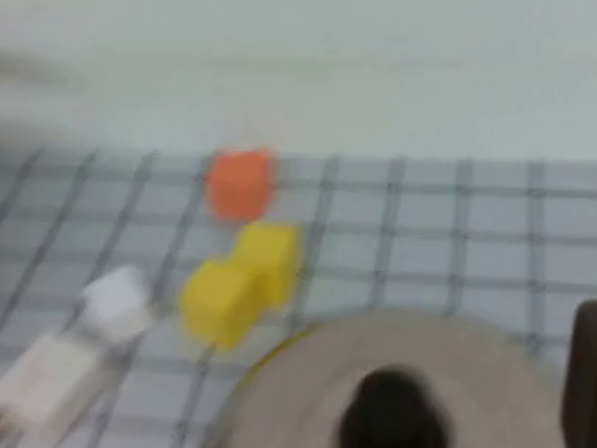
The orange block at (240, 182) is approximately 5.0 centimeters in width.
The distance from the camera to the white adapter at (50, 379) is 51.6 centimeters.
